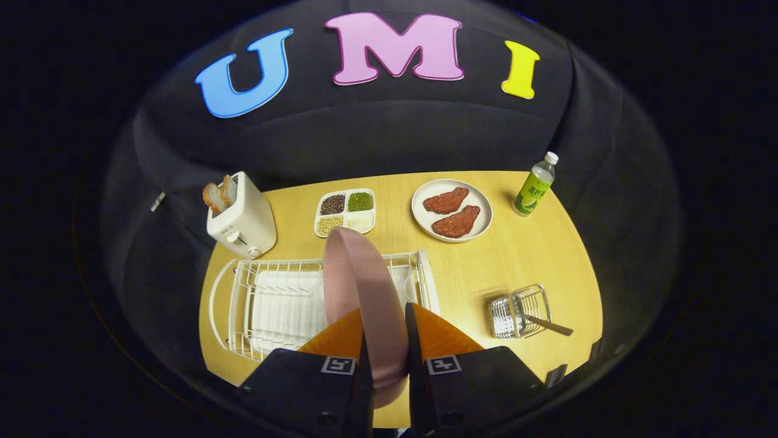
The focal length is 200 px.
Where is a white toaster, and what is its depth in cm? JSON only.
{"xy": [243, 222], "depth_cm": 32.1}
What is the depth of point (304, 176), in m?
0.599
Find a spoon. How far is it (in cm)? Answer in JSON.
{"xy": [547, 326], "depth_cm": 20.2}
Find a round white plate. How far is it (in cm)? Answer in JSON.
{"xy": [480, 201], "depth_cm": 48.4}
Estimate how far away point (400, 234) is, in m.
0.452
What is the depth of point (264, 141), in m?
0.449
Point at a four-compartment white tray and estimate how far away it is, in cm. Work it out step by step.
Pixel: (345, 213)
Endpoints: (315, 215), (375, 209)
Span in pixels = sqrt((375 - 315)**2 + (215 - 209)**2) = 60 px
True span ~ 15.6 cm
Distance = focal length * true span / span in pixels = 200 * 15.6 / 60 = 52.0 cm
